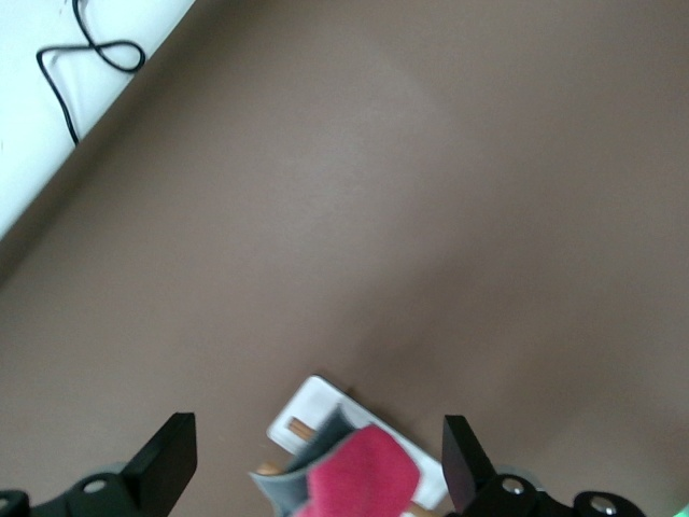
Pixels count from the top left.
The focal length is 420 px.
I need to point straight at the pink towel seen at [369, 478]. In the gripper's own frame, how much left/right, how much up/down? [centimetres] right: 3.3 cm and down: 18.6 cm
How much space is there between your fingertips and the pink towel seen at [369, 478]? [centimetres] 31.7 cm
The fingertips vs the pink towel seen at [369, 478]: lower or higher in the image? higher
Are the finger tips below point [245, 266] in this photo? yes
